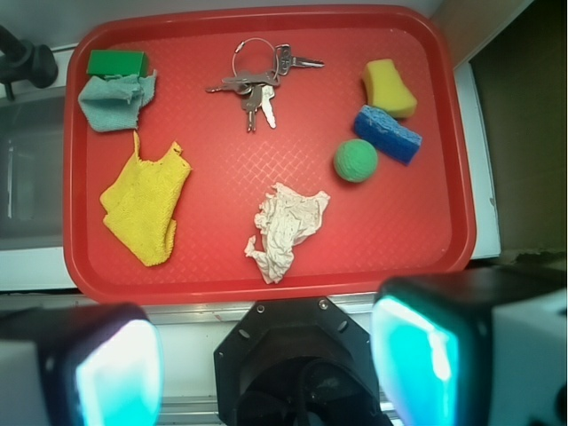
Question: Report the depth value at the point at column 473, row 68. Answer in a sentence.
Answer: It's roughly 30.7 centimetres from the lens.

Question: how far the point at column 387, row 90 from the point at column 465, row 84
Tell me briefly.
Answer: About 10.5 centimetres apart.

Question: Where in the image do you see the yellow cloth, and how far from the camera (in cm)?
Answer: column 144, row 202, 28.6 centimetres

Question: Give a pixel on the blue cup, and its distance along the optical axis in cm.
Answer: I don't see a blue cup.

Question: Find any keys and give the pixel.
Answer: column 253, row 84

